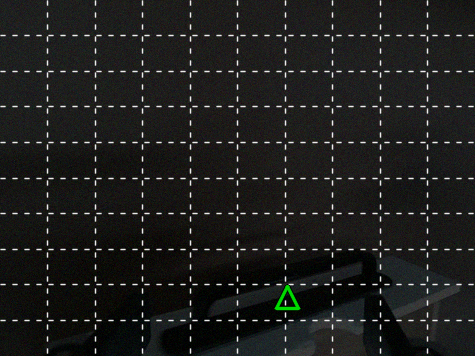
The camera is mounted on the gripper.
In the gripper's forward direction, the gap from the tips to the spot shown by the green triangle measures 0.132 m.
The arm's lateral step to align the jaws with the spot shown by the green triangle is 0.016 m right.
